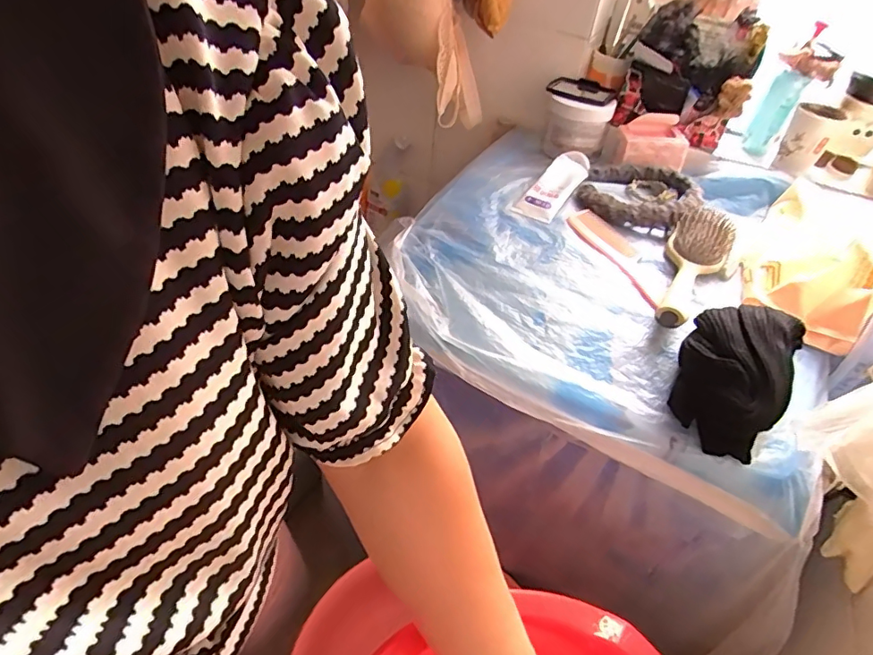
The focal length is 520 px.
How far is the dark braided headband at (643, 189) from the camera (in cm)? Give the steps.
Opposite edges: (579, 185), (702, 204)
True size: about 17.4 cm
Size in pixels = sqrt((702 - 579)^2 + (204 - 185)^2) = 124 px
Depth = focal length * true size / size in pixels = 520 * 17.4 / 124 = 73.0 cm
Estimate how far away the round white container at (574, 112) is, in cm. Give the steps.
Opposite edges: (587, 80), (587, 156)
True size: about 12.2 cm
Size in pixels = 156 - 80 = 76 px
Depth = focal length * true size / size in pixels = 520 * 12.2 / 76 = 83.5 cm
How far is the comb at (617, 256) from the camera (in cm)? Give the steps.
Opposite edges: (567, 217), (656, 305)
True size: about 15.8 cm
Size in pixels = sqrt((656 - 567)^2 + (305 - 217)^2) = 125 px
Depth = focal length * true size / size in pixels = 520 * 15.8 / 125 = 65.7 cm
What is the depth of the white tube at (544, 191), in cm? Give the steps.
Opposite edges: (584, 154), (526, 217)
True size: about 12.3 cm
Size in pixels = sqrt((584 - 526)^2 + (217 - 154)^2) = 86 px
Depth = focal length * true size / size in pixels = 520 * 12.3 / 86 = 74.4 cm
